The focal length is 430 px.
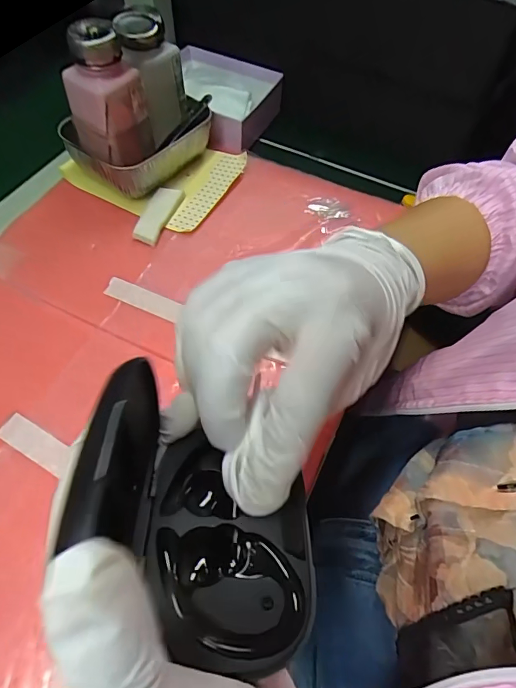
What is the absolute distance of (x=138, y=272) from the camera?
372mm

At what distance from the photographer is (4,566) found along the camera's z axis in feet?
0.836

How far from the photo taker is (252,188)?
427mm

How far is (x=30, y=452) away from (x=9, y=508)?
0.037 meters

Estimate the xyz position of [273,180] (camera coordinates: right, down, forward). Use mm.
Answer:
(16, -169, 439)

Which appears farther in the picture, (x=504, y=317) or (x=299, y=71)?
(x=299, y=71)

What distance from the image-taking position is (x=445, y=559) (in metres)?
0.177

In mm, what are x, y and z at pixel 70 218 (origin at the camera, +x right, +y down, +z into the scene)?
(-174, -116, 394)

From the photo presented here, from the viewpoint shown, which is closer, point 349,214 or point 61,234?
point 61,234

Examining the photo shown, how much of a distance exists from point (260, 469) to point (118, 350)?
0.712 ft

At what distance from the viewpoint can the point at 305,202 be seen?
1.418 ft

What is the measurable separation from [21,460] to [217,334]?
21.6cm

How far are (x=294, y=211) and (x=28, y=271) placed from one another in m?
0.251

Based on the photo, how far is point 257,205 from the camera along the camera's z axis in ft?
1.387

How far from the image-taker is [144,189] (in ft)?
1.326

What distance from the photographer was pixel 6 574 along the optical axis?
0.830 ft

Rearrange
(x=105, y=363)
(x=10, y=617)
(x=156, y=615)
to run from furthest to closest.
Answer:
(x=105, y=363), (x=10, y=617), (x=156, y=615)

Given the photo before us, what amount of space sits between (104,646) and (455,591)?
14.4 cm

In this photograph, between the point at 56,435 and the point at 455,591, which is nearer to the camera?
the point at 455,591

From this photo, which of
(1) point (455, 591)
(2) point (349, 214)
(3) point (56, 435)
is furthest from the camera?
(2) point (349, 214)

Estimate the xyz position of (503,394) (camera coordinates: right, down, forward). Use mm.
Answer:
(127, 26, 221)

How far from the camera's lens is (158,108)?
1.387ft

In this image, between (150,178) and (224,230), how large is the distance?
0.084m
